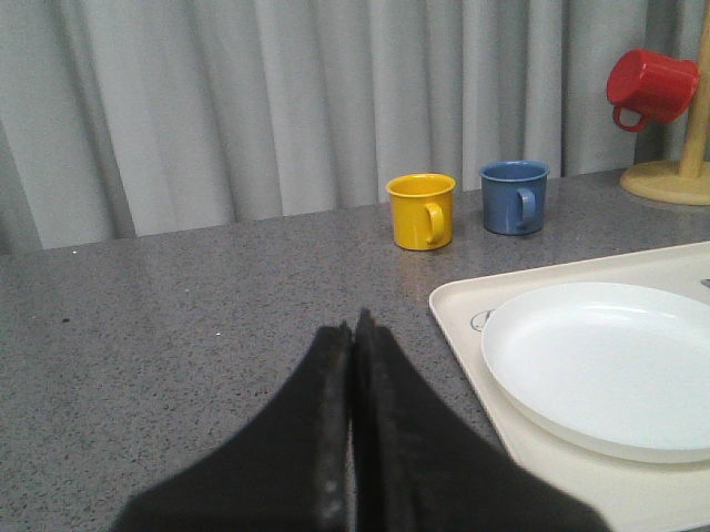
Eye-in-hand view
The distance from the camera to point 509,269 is 551 mm.
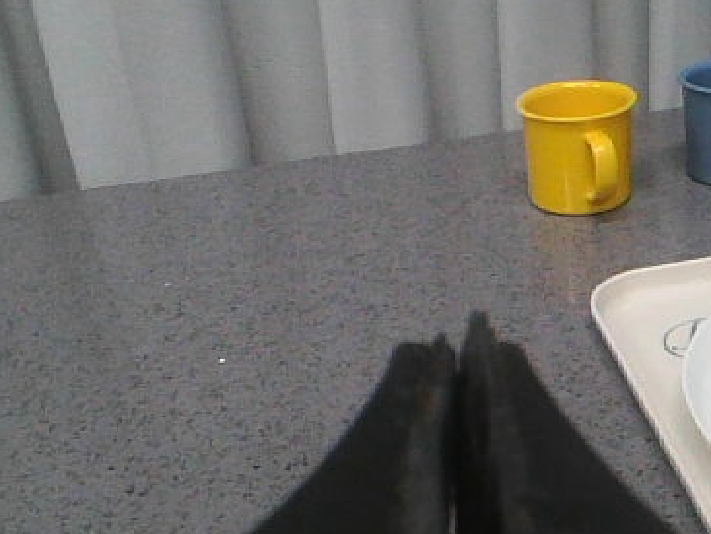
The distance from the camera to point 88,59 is 723 mm.
